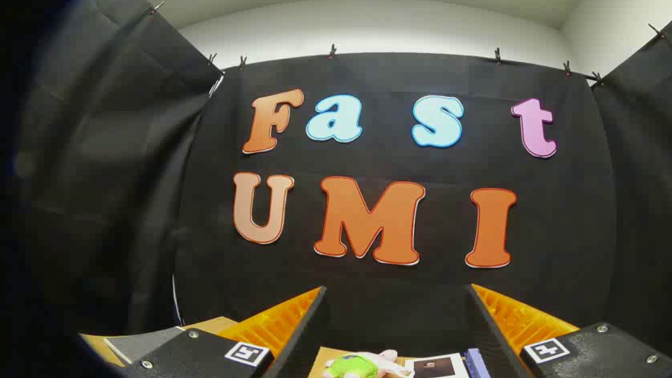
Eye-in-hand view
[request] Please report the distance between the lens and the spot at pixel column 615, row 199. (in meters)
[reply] 0.549
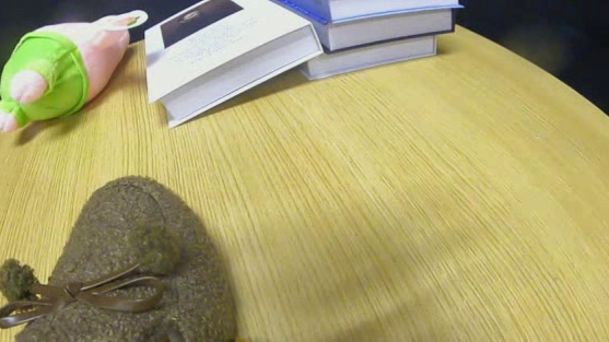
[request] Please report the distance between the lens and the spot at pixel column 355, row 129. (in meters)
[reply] 0.282
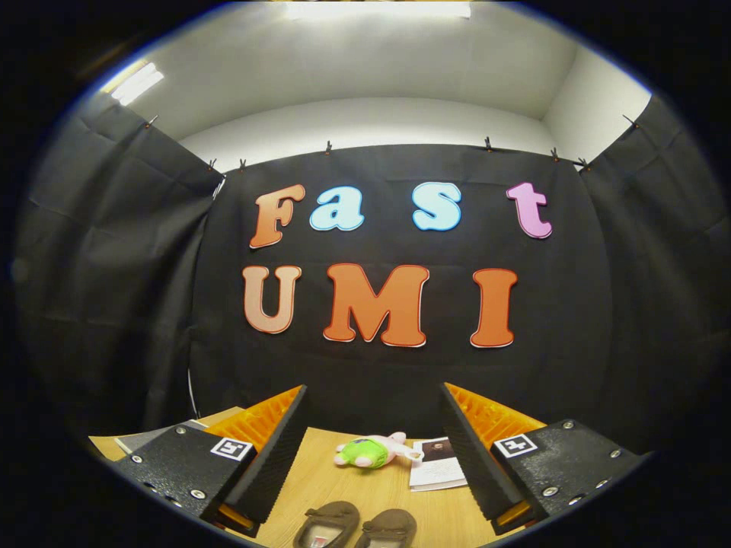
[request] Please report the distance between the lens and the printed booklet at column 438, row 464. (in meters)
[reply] 0.399
